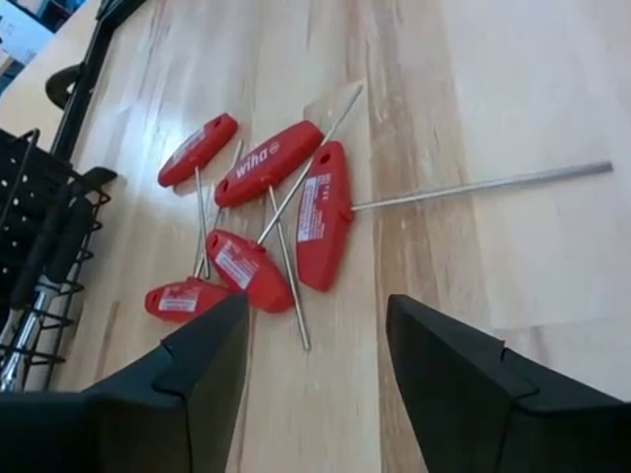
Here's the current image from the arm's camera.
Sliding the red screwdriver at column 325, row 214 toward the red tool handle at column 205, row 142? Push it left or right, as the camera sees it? left
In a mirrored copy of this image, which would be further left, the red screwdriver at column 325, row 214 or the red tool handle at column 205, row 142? the red screwdriver
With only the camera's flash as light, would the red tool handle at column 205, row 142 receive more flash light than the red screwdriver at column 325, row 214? no
